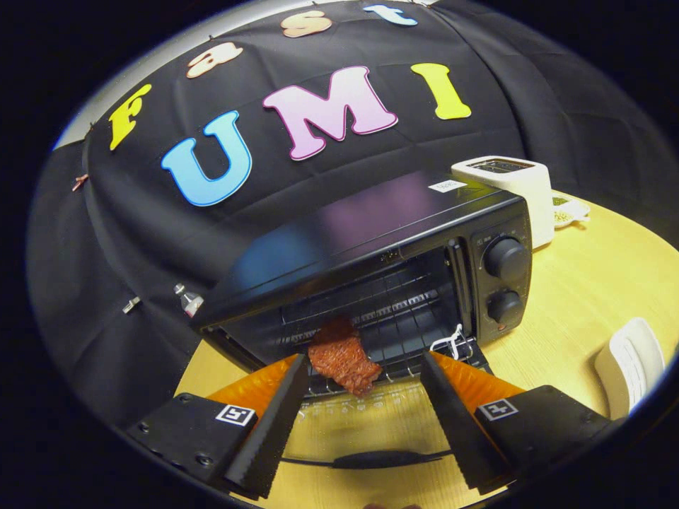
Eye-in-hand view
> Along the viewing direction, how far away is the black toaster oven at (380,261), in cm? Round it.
Its depth is about 15 centimeters.
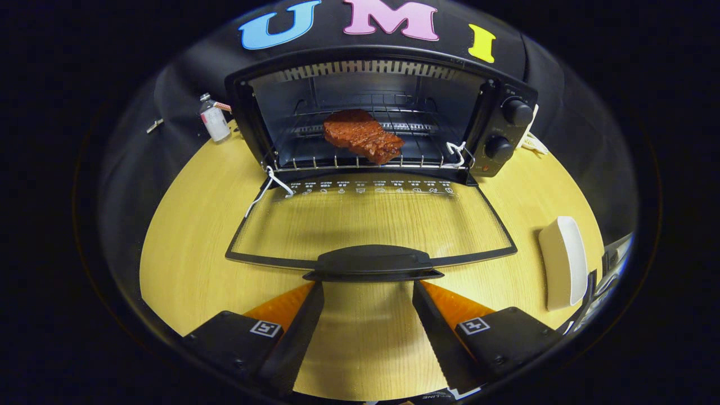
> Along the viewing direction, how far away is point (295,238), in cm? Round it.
Its depth is about 19 centimeters.
